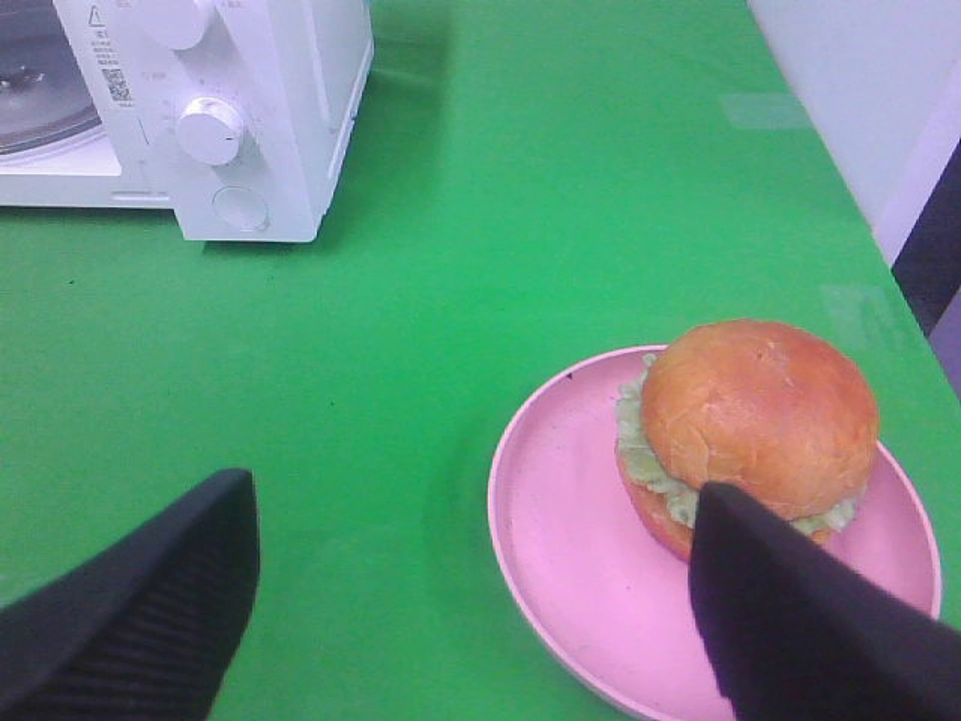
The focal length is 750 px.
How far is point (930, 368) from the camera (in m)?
0.445
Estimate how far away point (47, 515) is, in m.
0.390
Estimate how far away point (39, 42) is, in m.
0.623
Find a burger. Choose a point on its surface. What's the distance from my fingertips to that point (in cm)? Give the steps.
Where the fingertips would meet: pixel (483, 529), depth ≈ 12.0 cm
Burger: pixel (751, 428), depth ≈ 28.6 cm
Forward = object depth − fingertip depth = 28.6 − 12.0 = 16.6 cm
Right of the fingertips ≈ 10.2 cm
Down from the fingertips ≈ 0.5 cm
Total distance = √(forward² + right² + down²) = √(16.6² + 10.2² + 0.5²) = 19.5 cm
